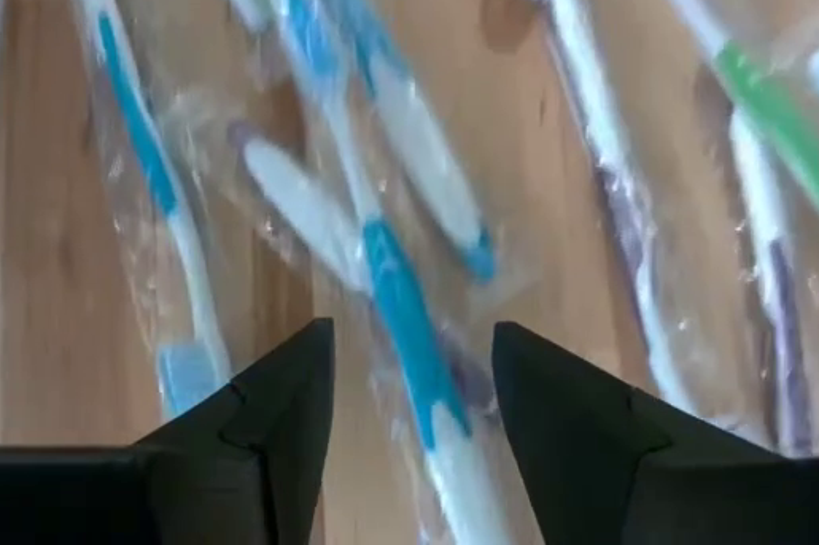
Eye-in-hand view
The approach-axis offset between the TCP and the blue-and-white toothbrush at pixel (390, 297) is 31 mm.
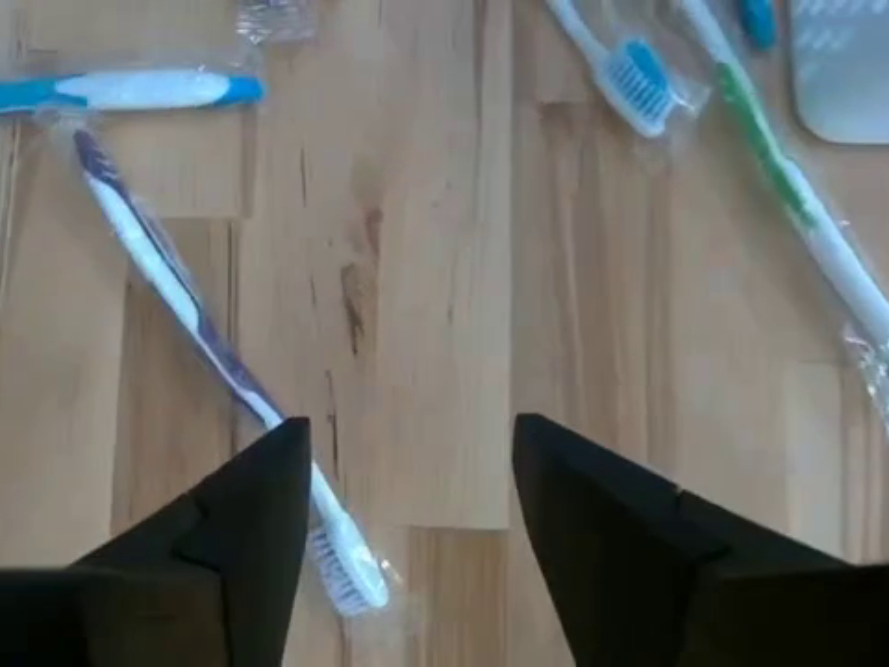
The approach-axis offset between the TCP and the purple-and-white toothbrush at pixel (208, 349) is 88 mm.
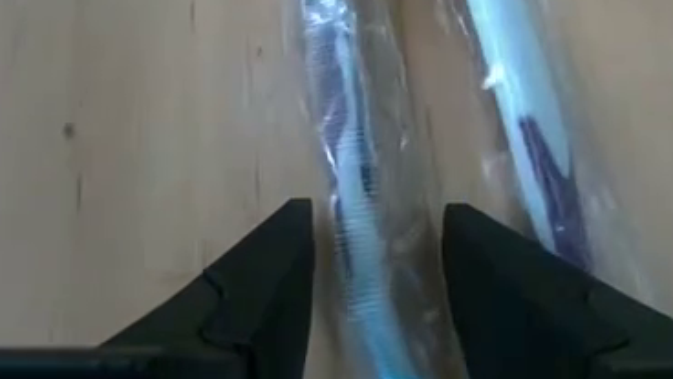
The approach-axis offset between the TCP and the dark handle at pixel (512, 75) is 12 mm.
